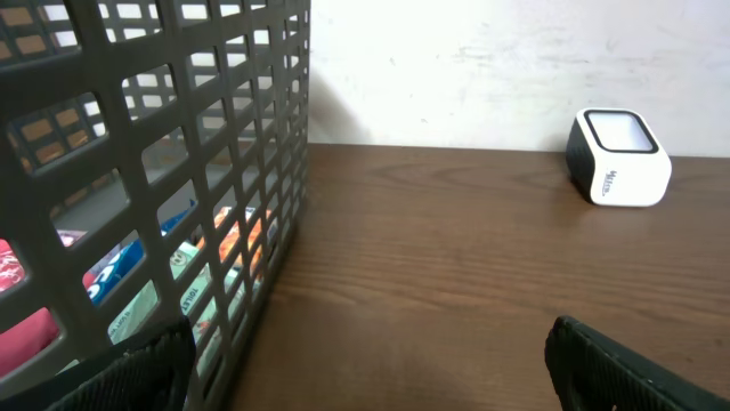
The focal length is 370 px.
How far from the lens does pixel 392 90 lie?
22.14 inches

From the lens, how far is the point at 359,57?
54.2 centimetres

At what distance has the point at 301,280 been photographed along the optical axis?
13.66 inches

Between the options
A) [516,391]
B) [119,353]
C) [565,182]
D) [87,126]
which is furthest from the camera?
[565,182]

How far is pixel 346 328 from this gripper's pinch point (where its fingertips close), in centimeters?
21.6

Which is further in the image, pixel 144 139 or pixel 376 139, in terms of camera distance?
pixel 376 139

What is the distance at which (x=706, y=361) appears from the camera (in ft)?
0.898

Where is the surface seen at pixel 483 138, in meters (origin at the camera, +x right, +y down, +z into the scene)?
(0.183, -0.108, 0.591)

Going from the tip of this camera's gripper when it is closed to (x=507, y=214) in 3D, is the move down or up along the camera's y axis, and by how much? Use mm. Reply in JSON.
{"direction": "up", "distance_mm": 24}

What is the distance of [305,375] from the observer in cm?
26.5

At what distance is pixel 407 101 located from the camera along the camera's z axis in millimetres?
569

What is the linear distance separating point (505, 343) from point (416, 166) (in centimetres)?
30.8

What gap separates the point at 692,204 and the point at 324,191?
1.516 ft

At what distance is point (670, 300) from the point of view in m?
0.324

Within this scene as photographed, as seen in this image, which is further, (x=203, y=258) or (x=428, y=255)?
(x=428, y=255)

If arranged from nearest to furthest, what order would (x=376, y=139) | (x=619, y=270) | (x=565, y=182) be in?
1. (x=619, y=270)
2. (x=565, y=182)
3. (x=376, y=139)

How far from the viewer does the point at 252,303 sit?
0.285 metres

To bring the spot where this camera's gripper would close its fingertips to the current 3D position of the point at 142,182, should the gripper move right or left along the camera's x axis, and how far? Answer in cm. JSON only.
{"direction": "left", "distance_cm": 7.7}

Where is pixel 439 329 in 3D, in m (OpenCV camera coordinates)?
(0.058, 0.100, 0.299)

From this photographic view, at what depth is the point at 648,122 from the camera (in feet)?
1.832

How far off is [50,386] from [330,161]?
19.90 inches

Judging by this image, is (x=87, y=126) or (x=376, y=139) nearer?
(x=87, y=126)

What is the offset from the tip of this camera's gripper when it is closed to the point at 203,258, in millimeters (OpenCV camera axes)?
(-79, -8, 84)

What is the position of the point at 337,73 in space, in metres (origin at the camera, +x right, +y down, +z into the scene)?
(-0.047, -0.199, 0.556)

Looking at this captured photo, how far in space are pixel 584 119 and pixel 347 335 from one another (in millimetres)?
409

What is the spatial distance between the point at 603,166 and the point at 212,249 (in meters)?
0.432

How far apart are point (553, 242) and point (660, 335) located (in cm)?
12.5
